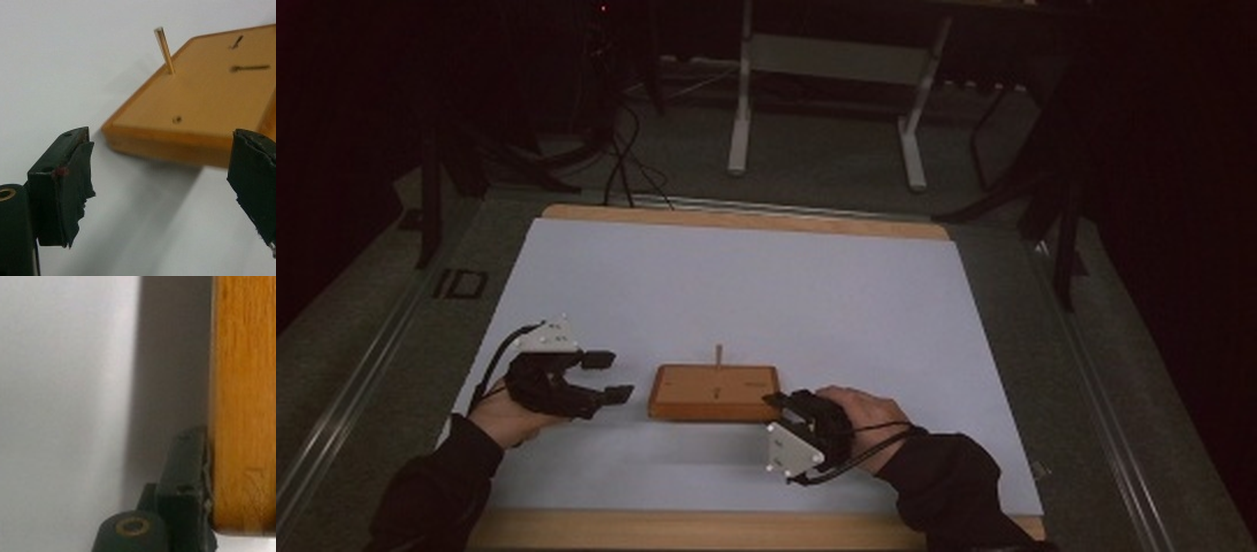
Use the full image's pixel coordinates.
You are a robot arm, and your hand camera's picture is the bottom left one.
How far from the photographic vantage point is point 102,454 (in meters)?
0.156

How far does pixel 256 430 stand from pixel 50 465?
0.272 ft

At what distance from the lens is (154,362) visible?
0.585ft

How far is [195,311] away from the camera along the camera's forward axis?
19.8cm

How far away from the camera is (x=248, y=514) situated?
0.269ft

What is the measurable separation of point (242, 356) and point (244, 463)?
0.022 metres

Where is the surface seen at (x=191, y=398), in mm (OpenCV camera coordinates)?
(24, -7, 187)

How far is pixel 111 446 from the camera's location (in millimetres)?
159

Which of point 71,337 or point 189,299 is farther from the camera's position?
point 189,299

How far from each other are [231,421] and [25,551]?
86 millimetres

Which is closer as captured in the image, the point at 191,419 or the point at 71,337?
the point at 71,337

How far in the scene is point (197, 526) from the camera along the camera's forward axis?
0.070 meters

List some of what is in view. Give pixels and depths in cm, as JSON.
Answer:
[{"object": "block", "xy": [254, 358], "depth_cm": 8.4}]

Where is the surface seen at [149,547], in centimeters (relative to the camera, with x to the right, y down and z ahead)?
(0.2, 2.1, 6.4)

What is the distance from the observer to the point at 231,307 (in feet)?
0.278

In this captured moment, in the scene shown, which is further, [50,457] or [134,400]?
[134,400]

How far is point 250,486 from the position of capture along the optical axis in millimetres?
81
